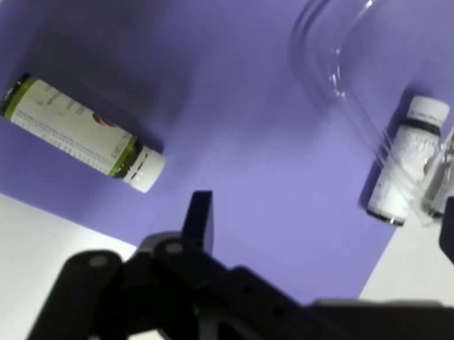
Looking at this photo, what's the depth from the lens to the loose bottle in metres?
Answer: 0.203 meters
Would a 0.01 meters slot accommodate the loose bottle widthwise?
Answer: Nope
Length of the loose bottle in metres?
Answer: 0.077 meters
